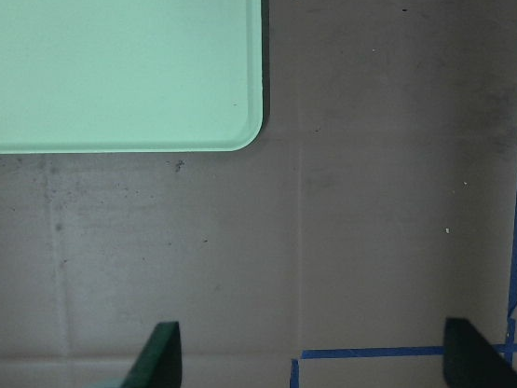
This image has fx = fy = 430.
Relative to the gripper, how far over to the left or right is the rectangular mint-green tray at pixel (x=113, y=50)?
17.1 cm to the left, roughly.

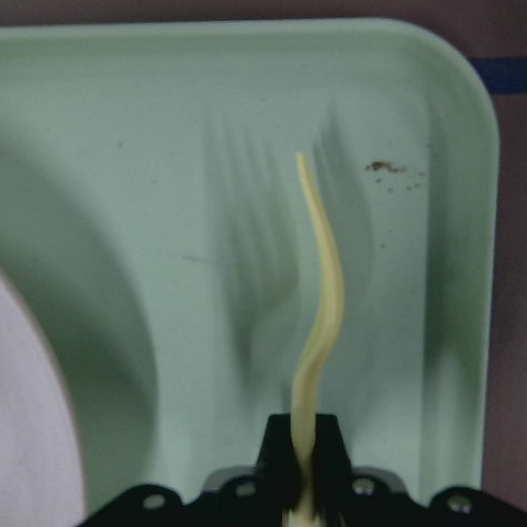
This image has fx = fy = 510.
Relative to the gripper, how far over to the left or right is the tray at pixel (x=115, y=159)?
5.3 cm to the left, roughly.

